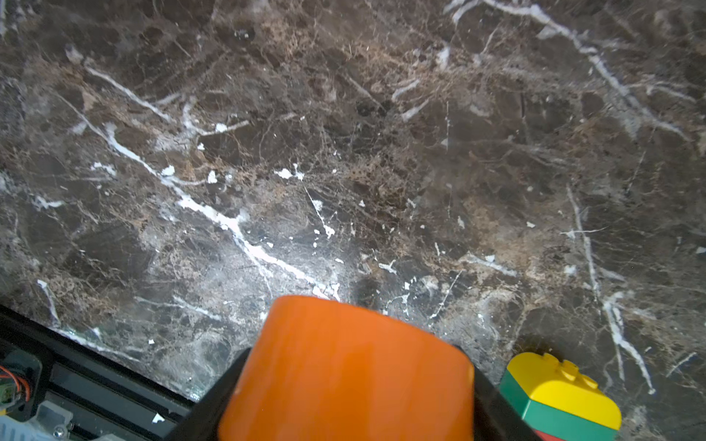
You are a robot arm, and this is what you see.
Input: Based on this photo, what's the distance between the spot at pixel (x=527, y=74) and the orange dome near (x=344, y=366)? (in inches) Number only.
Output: 8.9
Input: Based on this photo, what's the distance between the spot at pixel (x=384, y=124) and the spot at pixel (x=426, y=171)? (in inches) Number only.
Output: 1.9
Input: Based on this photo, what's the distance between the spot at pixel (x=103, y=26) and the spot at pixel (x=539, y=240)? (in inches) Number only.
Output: 15.3
